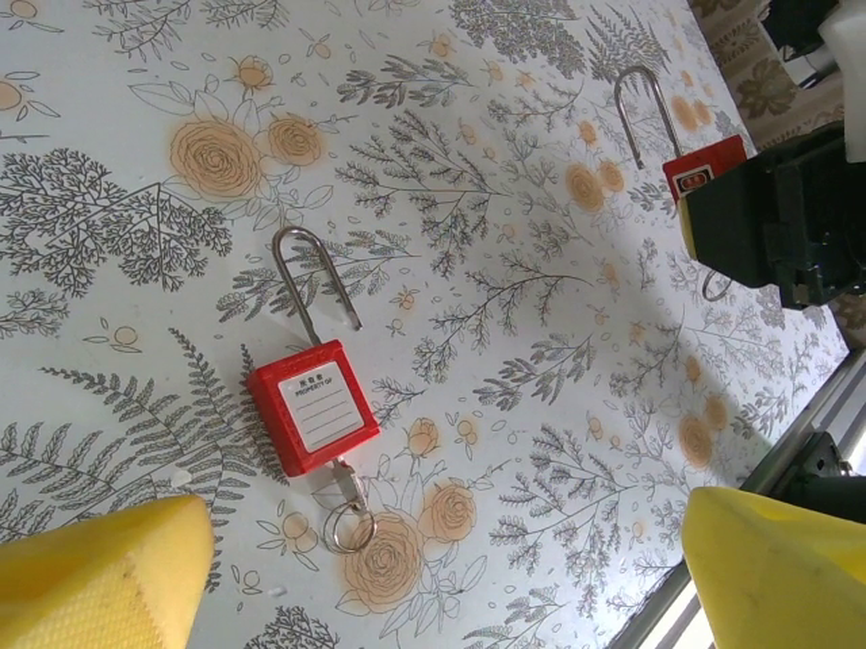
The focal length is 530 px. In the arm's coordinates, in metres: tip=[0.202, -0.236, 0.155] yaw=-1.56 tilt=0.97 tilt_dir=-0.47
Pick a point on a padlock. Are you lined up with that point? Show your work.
Padlock: pixel (307, 395)
Spot straight below the gripper: (244, 525)
Offset right in the picture ≈ 0.015 m
Offset up in the picture ≈ 0.049 m
Picture right, in the arm's axes = (cos(yaw), sin(yaw)) = (cos(-1.56), sin(-1.56)) = (0.011, -1.000)
Picture up, in the arm's axes = (-sin(yaw), cos(yaw)) = (1.000, 0.011)
Move = offset right · picture right + offset up · picture up = 0.015 · (0.011, -1.000) + 0.049 · (1.000, 0.011) = (0.049, -0.014) m
Target = tip + move = (0.202, -0.236) + (0.049, -0.014) = (0.251, -0.250) m
Distance to move = √(0.049² + (-0.014)²) = 0.051 m
Lined up (within 0.02 m)? 0.051 ≥ 0.02, so no
